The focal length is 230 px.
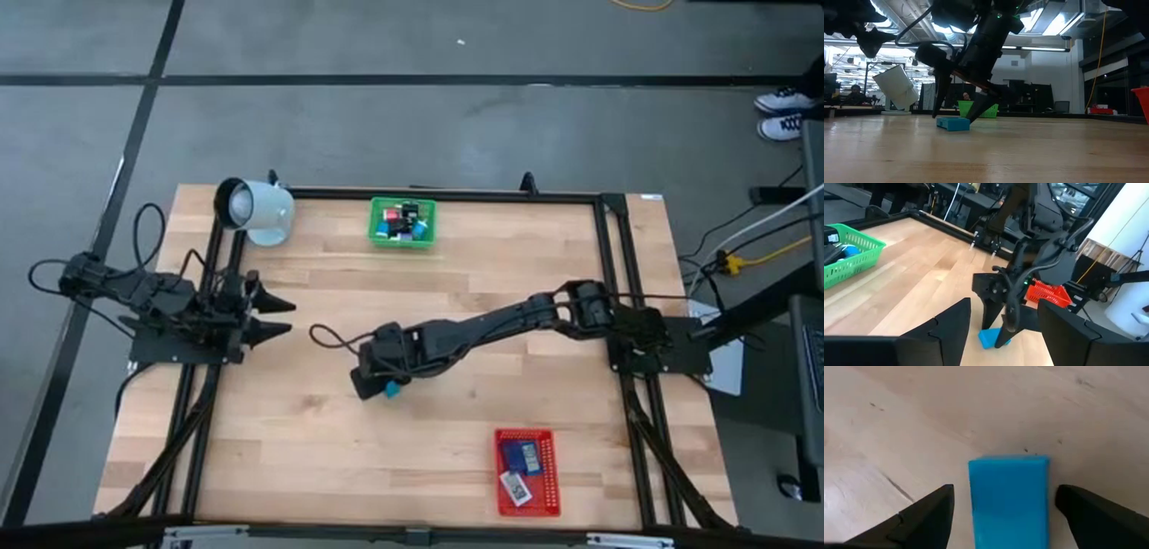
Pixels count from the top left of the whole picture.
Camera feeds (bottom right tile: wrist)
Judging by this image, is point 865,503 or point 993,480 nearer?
point 993,480

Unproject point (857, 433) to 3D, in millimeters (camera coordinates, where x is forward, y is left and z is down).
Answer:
(134, 75, -14)

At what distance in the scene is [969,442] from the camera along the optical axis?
0.362ft

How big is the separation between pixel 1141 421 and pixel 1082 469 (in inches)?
1.08

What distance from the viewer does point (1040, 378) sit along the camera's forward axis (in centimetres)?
9.4

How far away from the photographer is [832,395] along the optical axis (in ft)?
0.45

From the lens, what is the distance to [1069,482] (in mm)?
97

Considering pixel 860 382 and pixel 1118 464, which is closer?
pixel 1118 464

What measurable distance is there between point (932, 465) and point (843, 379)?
0.07m

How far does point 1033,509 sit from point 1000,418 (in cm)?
4.1

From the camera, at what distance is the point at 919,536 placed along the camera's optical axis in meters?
0.07

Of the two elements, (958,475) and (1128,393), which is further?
(958,475)

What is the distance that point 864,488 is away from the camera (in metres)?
0.14

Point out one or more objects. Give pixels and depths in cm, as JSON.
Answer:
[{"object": "flat blue rectangle", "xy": [1009, 517], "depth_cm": 9.2}]

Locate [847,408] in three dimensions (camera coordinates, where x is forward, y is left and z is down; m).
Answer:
(0.134, 0.080, -0.028)

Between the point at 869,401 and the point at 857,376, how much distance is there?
15mm

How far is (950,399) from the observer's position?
4.33 inches

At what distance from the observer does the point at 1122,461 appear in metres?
0.09
